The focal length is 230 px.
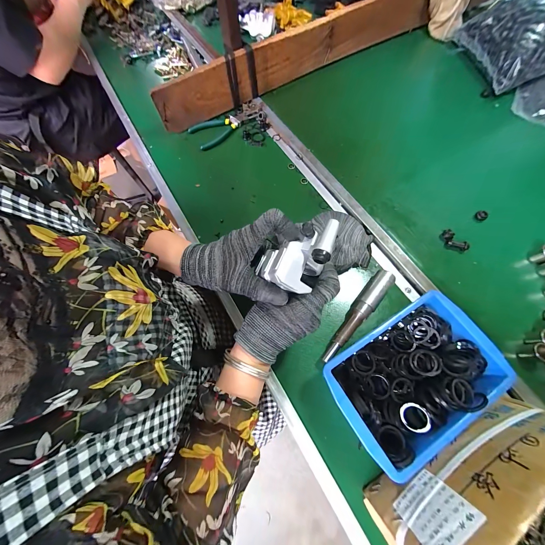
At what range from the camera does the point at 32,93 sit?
637 millimetres

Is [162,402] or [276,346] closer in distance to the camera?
[162,402]

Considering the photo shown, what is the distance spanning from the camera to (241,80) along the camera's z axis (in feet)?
1.64

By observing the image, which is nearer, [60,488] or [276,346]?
[60,488]

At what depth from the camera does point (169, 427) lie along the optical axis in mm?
213

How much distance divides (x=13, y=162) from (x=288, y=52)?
563 millimetres

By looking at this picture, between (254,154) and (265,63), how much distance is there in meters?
0.20

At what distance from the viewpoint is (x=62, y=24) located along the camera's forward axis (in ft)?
1.96

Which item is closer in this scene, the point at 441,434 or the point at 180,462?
the point at 180,462

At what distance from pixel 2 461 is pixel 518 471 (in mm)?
356

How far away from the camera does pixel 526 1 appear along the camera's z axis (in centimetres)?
48.0

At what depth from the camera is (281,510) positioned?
831 mm

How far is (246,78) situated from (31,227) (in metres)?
0.52

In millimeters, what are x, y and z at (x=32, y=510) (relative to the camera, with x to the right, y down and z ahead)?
(-125, 124, 119)

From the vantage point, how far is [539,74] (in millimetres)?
503

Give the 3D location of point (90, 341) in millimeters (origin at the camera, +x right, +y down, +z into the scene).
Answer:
(-145, 55, 182)

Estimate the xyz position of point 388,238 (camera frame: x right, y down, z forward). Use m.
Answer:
(0.206, -0.061, 0.405)

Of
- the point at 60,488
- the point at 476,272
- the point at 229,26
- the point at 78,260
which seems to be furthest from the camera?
the point at 229,26

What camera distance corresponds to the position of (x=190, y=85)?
1.486 feet

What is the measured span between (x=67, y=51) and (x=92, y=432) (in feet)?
3.24

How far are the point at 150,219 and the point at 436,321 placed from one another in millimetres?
406

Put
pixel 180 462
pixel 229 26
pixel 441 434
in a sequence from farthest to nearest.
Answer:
pixel 229 26, pixel 441 434, pixel 180 462

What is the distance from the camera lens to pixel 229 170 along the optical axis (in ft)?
1.58
